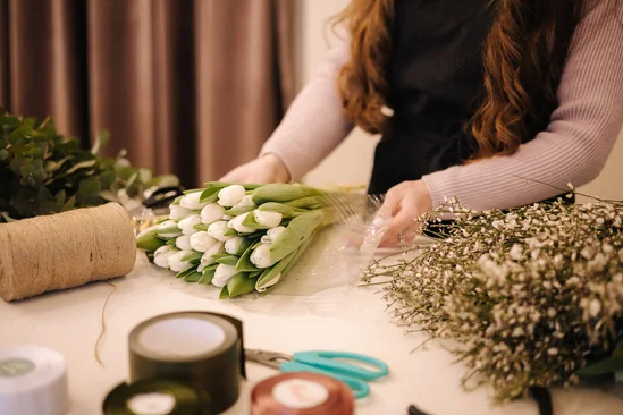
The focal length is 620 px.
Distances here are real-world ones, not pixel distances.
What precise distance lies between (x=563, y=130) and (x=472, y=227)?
1.29 ft

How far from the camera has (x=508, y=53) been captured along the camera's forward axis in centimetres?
109

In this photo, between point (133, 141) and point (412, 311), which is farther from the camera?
point (133, 141)

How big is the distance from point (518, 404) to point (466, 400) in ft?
0.16

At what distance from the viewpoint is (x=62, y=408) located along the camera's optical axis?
58 centimetres

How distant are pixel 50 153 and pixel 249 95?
1.04 meters

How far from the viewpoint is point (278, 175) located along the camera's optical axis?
132 centimetres

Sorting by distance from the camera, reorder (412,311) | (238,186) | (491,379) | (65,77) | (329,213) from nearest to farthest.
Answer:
(491,379), (412,311), (238,186), (329,213), (65,77)

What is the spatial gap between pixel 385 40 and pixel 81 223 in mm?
761

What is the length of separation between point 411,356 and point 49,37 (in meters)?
1.82

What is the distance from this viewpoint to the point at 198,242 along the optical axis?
0.87 m

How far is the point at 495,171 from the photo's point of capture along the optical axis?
1.05 metres

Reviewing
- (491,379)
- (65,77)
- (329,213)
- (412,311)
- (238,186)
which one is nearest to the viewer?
(491,379)

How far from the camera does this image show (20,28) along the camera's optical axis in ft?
6.56

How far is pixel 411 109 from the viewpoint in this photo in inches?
51.9

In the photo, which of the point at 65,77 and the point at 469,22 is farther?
the point at 65,77

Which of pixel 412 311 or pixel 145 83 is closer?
pixel 412 311

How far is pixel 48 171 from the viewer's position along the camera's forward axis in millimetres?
1072

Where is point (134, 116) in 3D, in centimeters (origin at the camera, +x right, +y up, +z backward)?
(-61, 32, -214)

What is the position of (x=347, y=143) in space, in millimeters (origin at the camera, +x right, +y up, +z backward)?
(124, 219, -2122)

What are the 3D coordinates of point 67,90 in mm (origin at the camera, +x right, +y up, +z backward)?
(-821, 395, -2074)

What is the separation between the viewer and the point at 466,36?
118 cm

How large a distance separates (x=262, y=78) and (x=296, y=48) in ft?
0.58
